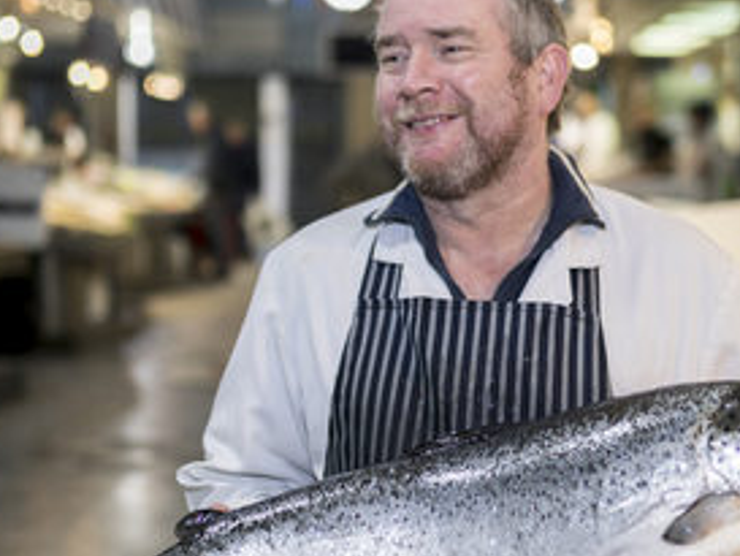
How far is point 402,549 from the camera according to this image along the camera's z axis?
2005 millimetres

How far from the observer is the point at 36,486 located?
8.53 metres

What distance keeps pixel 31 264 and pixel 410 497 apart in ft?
40.1

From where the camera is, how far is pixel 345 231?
7.85 ft

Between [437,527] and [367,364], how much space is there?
369 mm

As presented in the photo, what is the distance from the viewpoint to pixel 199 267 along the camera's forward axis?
22.7 metres

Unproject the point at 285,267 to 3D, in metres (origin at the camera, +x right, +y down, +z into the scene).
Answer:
(-0.14, -0.02, 2.38)

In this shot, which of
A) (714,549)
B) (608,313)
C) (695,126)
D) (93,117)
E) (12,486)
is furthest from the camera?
(93,117)

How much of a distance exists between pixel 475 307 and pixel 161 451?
750 cm

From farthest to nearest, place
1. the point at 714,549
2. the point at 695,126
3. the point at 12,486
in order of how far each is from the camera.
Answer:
the point at 695,126 → the point at 12,486 → the point at 714,549

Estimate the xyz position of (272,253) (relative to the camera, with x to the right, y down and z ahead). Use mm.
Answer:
(-158, -40, 2379)

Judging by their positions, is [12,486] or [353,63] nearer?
[12,486]

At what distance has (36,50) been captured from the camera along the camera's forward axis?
53.8 feet

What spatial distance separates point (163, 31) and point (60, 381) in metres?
7.96

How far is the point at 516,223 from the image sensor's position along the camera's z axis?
229 centimetres

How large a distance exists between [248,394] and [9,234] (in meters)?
11.7

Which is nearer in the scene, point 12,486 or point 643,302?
point 643,302

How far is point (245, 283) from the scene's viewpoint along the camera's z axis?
22.5m

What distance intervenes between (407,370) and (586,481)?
0.42 meters

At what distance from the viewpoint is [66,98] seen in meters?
24.6

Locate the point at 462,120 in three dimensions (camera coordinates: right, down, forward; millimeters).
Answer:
(138, -234, 2162)

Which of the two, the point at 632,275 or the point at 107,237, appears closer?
the point at 632,275

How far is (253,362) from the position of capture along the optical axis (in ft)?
7.76
